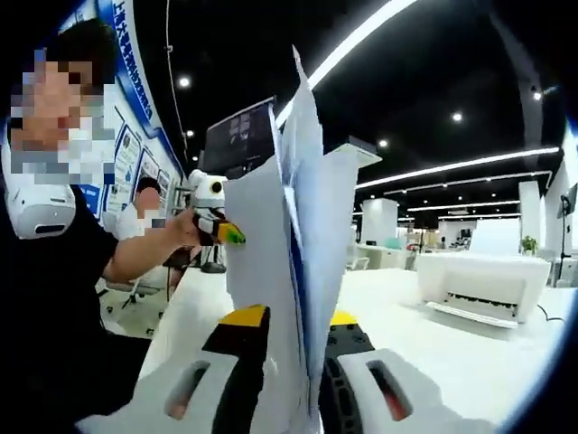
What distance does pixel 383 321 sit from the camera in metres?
0.331

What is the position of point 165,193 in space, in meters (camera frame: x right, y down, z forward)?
(-2.830, -0.626, 3.723)

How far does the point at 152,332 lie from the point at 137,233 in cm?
76.9

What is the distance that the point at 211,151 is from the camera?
1.121m

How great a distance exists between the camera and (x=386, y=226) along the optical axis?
5.381m

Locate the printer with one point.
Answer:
(483, 280)

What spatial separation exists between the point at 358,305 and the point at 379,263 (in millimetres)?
3523

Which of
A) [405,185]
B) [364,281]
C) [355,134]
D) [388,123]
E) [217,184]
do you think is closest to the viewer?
[217,184]

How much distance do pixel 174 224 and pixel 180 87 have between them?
10.131 feet

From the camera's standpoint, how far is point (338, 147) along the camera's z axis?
125.47 inches

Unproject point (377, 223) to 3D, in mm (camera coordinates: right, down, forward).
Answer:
(2728, 113, 5395)

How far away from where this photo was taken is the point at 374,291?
1.870 ft

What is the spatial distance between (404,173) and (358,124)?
197.4 centimetres

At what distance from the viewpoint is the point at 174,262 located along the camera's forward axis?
127.9 cm

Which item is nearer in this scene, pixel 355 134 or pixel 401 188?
pixel 355 134

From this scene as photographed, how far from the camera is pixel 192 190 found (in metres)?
0.349

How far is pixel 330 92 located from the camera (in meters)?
2.237

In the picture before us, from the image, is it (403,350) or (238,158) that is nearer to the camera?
(403,350)
